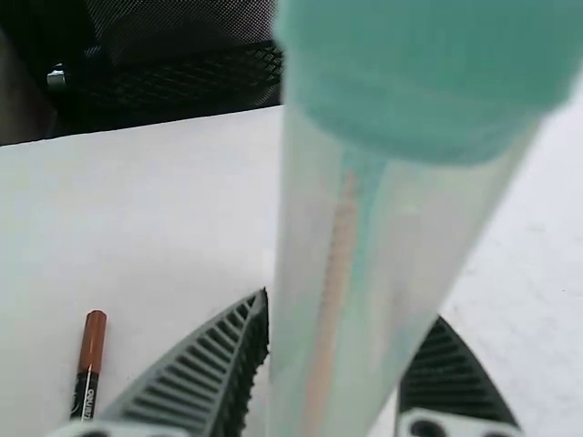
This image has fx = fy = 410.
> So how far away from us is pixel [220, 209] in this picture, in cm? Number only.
31.5
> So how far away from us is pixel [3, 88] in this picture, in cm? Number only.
100.3
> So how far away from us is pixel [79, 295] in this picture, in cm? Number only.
26.1
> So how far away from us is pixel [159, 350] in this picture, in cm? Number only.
23.3
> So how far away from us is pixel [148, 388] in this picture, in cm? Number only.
8.4
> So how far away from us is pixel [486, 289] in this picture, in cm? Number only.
26.3
